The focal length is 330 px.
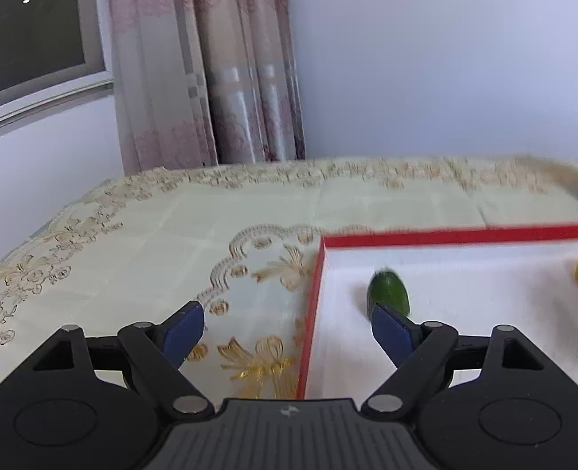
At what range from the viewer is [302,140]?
1.284m

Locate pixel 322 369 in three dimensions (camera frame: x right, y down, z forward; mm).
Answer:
(22, 92, 212)

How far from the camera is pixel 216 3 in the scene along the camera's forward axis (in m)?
0.696

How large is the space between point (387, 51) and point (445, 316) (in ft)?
3.464

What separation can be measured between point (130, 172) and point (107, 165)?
0.073 metres

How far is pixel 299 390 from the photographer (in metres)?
0.167

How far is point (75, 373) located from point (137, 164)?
89.9 centimetres

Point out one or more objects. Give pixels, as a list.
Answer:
- green fruit [388,296]

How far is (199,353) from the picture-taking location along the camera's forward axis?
0.237 metres

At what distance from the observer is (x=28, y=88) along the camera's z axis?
611 millimetres

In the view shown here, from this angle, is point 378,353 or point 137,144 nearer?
point 378,353

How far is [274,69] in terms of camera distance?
3.250 feet

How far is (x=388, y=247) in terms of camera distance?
29.2cm

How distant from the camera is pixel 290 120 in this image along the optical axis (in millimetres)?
1103

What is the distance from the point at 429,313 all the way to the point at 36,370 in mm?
250

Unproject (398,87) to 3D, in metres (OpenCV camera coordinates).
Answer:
(0.385, -0.516, 1.038)

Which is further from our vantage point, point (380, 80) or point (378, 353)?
point (380, 80)

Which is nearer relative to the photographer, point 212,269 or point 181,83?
point 212,269
